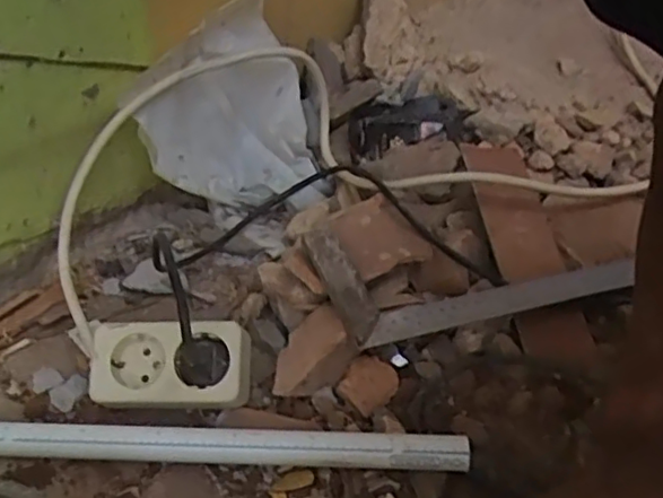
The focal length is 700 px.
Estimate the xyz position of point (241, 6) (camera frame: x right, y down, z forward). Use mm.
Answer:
(-83, -222, 652)

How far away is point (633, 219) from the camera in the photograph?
0.65 meters

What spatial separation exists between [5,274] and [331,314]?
27.6 centimetres

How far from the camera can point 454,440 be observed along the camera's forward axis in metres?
0.45

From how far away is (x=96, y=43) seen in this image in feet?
1.83

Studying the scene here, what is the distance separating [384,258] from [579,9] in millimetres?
674

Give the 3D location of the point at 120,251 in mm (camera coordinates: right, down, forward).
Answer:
(-201, 2, 658)

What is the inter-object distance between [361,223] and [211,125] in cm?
18.1

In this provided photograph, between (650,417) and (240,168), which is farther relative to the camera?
(240,168)

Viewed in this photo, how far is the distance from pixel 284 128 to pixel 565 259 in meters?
0.29

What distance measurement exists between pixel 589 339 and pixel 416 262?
0.491 feet

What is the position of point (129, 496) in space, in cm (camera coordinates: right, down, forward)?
(-13.1, 16.0, 44.1)

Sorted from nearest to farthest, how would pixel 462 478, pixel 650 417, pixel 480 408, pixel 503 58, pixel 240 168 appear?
pixel 650 417 < pixel 462 478 < pixel 480 408 < pixel 240 168 < pixel 503 58

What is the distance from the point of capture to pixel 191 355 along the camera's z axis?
1.453 feet

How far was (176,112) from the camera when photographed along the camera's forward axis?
0.64 m

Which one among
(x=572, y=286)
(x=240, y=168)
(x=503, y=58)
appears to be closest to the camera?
(x=572, y=286)

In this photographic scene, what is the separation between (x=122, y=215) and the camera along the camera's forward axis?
0.67 meters

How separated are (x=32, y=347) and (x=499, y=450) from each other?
0.36 m

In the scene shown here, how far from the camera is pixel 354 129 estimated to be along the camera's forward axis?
2.358 ft

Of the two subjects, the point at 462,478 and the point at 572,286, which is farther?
the point at 572,286

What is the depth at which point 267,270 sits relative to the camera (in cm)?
59.2

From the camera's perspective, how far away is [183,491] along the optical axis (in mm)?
447

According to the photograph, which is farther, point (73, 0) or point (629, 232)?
point (629, 232)
